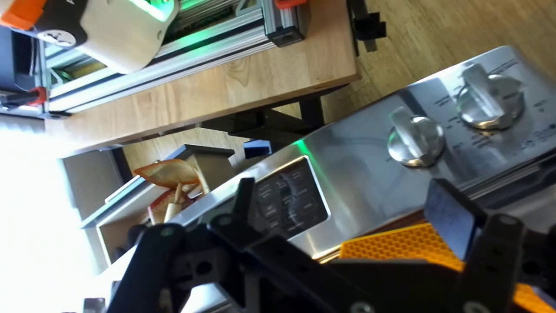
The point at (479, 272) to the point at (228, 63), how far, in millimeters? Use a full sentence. A straight line from the point at (479, 272) to the point at (228, 63) would be 366 mm long.
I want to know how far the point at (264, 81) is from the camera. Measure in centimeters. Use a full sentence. From where the picture was taken, the point at (264, 81) is about 38.0 cm away.
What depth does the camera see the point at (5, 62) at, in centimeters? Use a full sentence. From where the picture was taken, the point at (5, 62) is about 52.6 cm away.
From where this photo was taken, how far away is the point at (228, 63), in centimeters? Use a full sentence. The z-distance from the camera to the point at (228, 63) is 39.7 cm.
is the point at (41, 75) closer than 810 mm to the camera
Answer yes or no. yes
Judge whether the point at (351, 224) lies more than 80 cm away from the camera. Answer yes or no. no
